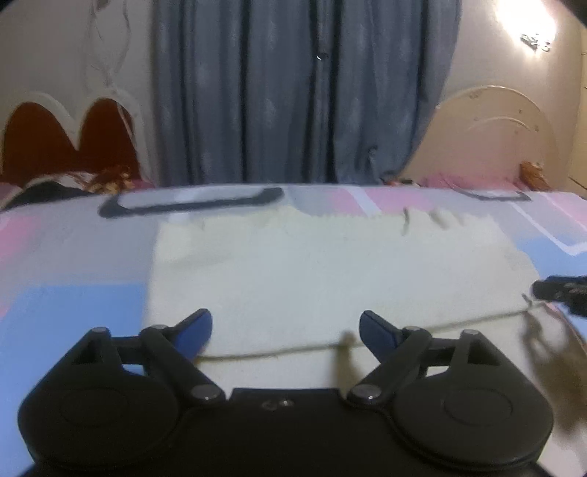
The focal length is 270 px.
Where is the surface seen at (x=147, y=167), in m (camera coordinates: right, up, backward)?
(-0.622, 0.379, -1.066)

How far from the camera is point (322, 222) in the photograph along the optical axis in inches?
11.18

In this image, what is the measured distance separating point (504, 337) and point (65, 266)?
0.406 m

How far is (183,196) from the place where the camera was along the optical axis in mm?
335

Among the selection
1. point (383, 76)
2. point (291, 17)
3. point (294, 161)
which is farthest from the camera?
point (294, 161)

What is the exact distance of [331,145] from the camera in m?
1.116

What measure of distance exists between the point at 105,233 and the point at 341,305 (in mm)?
258

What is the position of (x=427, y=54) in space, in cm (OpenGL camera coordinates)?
(61.8, 87.1, -85.0)

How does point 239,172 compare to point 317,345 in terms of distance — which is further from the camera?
point 239,172

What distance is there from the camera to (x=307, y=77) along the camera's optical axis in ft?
3.222

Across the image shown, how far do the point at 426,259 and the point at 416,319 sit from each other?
0.082 metres

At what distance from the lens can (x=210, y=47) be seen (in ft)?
2.625

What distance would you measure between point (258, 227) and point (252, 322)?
0.390 feet

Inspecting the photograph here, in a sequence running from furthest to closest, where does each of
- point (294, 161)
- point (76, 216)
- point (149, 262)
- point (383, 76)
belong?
point (294, 161)
point (383, 76)
point (76, 216)
point (149, 262)

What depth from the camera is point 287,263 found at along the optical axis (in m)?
0.230

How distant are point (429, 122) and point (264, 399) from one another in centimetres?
133.4

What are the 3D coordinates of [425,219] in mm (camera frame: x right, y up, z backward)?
(172, 42, -308)

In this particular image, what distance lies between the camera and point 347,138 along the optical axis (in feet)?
3.541

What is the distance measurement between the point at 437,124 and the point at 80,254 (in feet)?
4.848

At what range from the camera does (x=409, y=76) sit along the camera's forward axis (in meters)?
0.943

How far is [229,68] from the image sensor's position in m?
0.870

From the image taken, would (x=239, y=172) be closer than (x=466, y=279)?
No
